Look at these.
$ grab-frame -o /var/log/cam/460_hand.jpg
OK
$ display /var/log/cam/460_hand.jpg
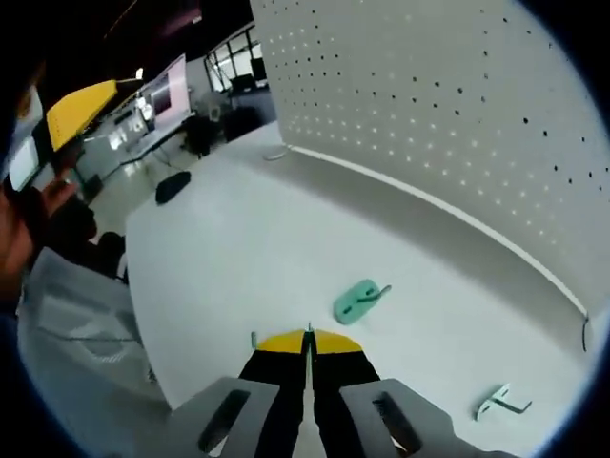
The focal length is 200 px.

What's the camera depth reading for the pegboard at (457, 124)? 143 mm
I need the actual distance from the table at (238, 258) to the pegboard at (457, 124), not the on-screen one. 286 mm
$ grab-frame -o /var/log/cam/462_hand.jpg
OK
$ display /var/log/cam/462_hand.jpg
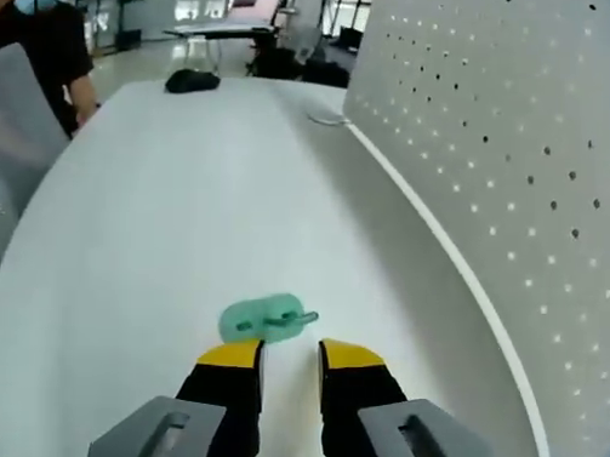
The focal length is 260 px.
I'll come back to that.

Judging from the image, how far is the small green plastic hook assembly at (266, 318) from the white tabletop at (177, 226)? 91 mm
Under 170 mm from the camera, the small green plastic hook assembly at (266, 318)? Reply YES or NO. YES
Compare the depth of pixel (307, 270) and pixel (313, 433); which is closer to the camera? pixel (313, 433)
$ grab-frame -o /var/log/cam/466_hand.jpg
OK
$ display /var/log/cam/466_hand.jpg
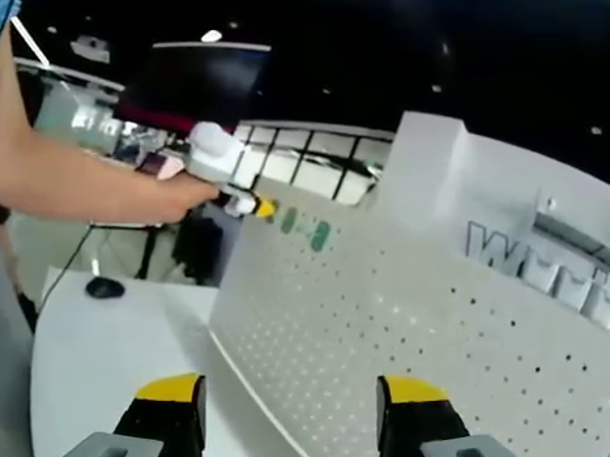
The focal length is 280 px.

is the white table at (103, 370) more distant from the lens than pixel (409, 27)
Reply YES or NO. NO
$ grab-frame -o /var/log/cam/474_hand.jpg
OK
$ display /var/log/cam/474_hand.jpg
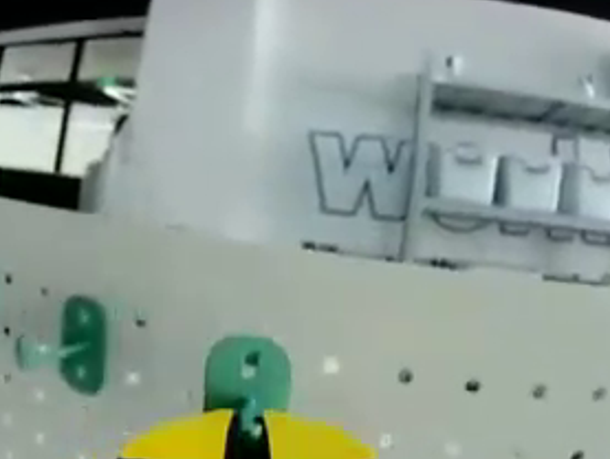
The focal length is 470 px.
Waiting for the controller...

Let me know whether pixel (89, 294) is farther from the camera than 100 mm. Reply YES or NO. YES
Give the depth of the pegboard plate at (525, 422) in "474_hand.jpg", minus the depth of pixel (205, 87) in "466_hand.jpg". -598 mm
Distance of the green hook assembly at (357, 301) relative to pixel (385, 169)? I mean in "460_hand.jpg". 190 mm
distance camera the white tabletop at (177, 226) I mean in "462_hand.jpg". 165 mm
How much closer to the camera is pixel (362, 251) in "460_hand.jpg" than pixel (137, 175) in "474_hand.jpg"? 2390 mm
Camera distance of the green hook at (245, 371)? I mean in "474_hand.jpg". 132 mm
